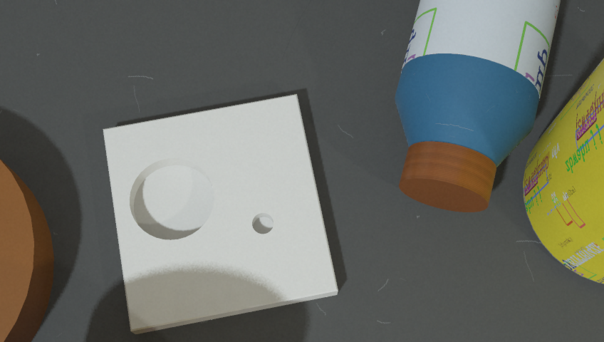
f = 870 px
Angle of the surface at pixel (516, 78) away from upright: 60°
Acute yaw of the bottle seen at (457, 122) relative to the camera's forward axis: 15°
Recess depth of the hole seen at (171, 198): 0.008m
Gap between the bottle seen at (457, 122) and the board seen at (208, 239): 0.029m
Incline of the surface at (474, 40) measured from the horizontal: 11°
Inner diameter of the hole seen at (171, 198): 0.029m
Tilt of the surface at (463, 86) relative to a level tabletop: 29°
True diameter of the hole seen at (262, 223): 0.007m
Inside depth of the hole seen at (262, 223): 0.006m
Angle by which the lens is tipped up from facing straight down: 17°
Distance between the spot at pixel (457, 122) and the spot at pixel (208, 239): 0.093m
